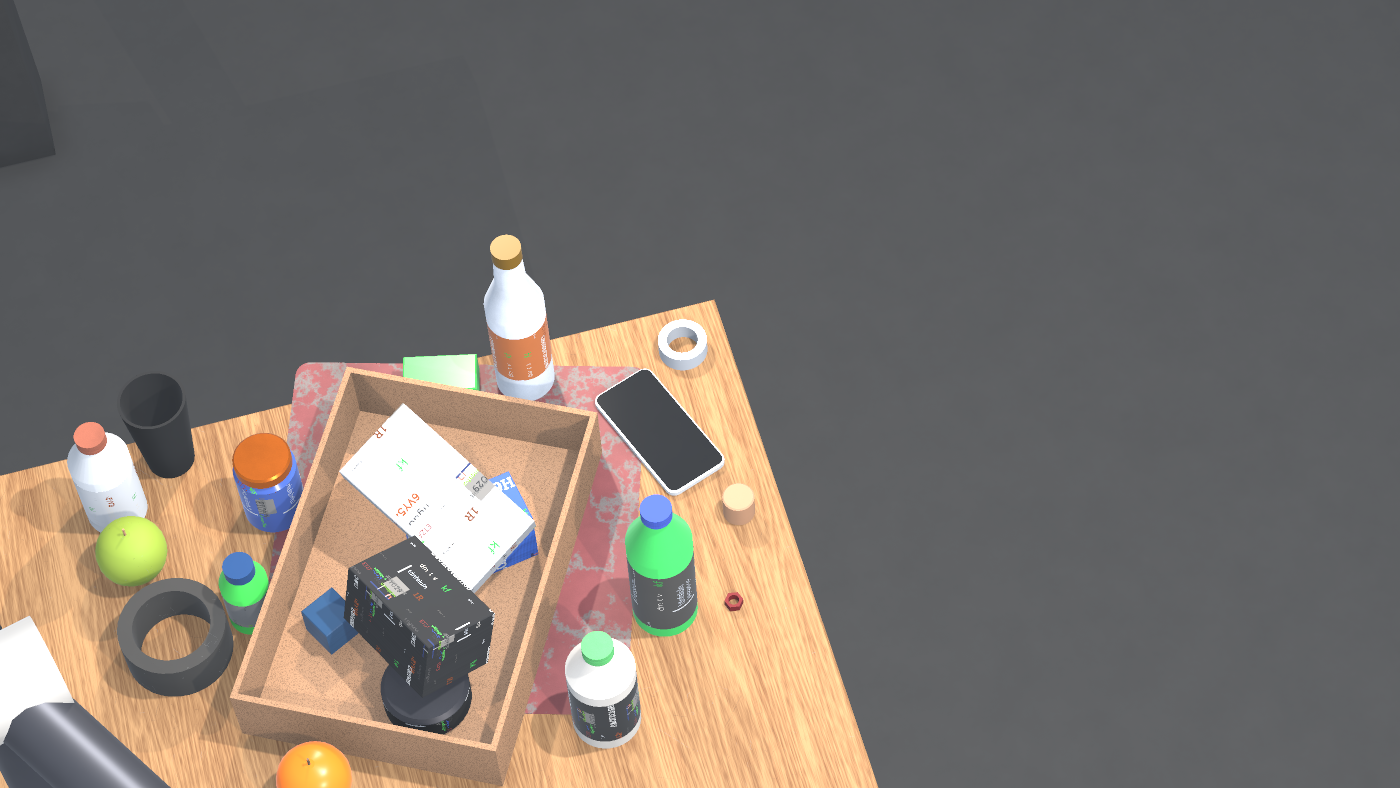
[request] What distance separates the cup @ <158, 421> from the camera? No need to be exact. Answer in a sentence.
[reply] The distance between the camera and the cup @ <158, 421> comes out to 10 ft.
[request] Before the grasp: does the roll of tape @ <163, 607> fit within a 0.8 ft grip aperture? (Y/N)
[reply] Y
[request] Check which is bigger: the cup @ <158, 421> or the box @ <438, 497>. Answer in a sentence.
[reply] Going by longest dimension, the larger of the cup @ <158, 421> and the box @ <438, 497> is the box.
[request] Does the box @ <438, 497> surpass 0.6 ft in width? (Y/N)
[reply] N
